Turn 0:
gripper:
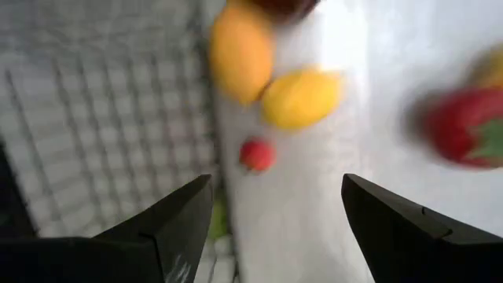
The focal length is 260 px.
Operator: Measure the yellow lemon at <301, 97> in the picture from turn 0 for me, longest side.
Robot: 6.8 centimetres
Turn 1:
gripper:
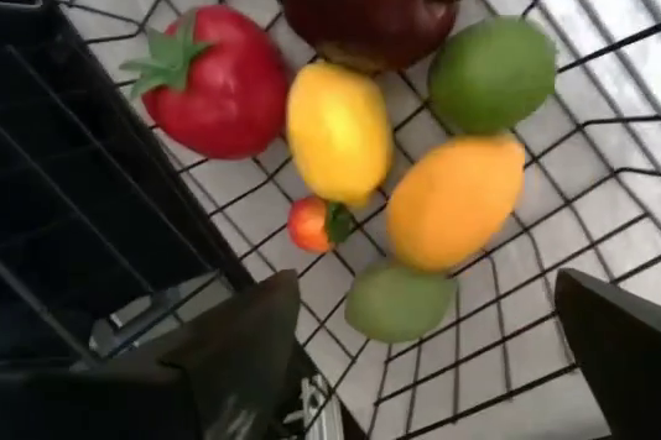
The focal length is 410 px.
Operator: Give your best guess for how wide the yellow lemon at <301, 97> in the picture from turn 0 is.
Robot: 4.5 centimetres
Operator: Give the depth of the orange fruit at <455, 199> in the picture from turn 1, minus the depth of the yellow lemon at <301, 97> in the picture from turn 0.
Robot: -3.2 centimetres
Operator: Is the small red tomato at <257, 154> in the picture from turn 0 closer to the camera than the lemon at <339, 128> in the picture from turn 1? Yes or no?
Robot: No
